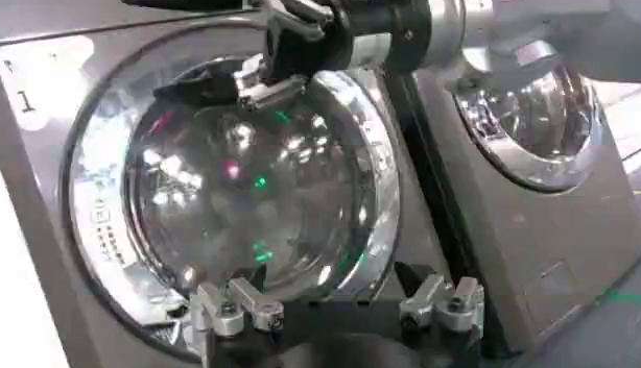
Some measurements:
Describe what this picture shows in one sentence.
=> Robot gripper parts are in front of two grey front-loading machines that look like washers or dryers, with shiny rims around their round glass doors.
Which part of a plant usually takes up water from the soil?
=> The roots
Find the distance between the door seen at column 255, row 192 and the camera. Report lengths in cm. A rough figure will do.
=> 59
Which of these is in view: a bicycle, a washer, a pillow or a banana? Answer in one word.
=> Washer
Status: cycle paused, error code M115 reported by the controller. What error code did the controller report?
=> M115
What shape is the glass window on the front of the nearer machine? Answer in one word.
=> Round
